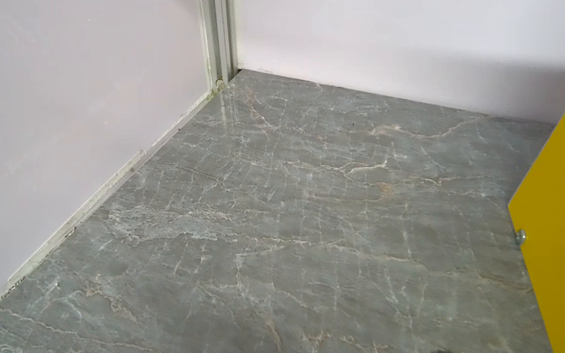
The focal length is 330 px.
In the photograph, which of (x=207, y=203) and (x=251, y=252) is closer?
(x=251, y=252)

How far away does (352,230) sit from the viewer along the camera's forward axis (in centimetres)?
26.5

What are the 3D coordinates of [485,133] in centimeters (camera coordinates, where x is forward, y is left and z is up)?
(36.2, -20.4, 4.0)

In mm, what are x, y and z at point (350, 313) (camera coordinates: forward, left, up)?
(217, -42, -82)

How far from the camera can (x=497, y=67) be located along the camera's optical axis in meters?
0.389

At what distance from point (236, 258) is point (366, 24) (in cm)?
31.0

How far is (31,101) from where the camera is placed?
0.250 m

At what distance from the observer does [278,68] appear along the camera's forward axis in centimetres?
48.3

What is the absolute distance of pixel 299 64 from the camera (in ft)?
1.534

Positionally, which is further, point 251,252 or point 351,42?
point 351,42

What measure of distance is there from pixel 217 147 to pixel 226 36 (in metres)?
0.196

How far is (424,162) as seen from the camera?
32.7 cm

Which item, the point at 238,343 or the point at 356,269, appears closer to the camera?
the point at 238,343

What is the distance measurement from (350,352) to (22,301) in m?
0.219

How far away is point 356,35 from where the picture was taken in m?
0.423

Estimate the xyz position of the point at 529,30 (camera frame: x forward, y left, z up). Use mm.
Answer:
(364, -245, 137)

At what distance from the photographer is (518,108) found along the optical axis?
40.0 cm

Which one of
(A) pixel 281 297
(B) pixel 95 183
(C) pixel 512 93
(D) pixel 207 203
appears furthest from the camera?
(C) pixel 512 93

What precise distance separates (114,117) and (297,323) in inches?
10.42

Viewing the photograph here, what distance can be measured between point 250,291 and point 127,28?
0.273m

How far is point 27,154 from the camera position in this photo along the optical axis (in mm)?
254

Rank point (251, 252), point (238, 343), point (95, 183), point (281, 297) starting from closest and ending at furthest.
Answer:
point (238, 343)
point (281, 297)
point (251, 252)
point (95, 183)
